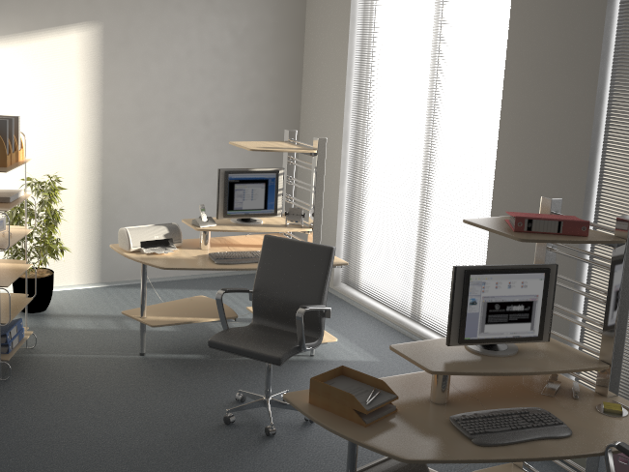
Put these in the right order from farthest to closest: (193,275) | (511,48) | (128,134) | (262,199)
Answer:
(193,275), (128,134), (262,199), (511,48)

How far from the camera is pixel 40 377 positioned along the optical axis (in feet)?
18.4

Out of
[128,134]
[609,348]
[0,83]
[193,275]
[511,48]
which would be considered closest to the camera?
[609,348]

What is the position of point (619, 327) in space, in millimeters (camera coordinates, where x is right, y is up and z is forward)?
(1372, -408, 3989)

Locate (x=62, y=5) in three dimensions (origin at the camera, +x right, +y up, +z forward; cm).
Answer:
(-209, 191, 691)

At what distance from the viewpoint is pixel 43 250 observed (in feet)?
22.0

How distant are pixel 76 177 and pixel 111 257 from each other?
81 centimetres

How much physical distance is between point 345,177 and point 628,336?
10.5 ft

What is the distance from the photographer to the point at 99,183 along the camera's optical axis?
7408mm

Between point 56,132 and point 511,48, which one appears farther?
point 56,132

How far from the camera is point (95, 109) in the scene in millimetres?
7241

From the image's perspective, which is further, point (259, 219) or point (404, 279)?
point (404, 279)

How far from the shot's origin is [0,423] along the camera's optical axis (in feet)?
16.2

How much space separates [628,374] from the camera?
5117 millimetres

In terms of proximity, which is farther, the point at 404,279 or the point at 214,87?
the point at 214,87

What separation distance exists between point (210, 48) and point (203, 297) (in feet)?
7.87

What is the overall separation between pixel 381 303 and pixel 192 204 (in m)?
1.98

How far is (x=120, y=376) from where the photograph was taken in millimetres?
5713

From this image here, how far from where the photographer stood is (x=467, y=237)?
6306 millimetres

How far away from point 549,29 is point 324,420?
3033 mm

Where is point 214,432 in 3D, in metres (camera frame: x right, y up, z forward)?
(-0.58, -1.14, 5.03)

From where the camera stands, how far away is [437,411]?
3.77 meters

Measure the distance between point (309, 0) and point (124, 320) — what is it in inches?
135
